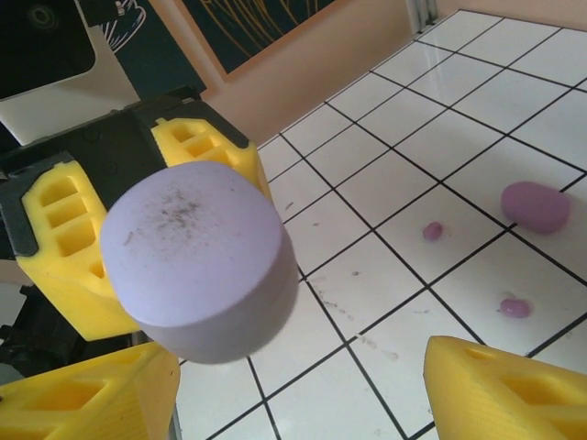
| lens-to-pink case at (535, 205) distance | 34.1 centimetres. |
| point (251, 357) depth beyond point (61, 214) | 29.0 centimetres. |
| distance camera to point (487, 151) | 43.4 centimetres. |
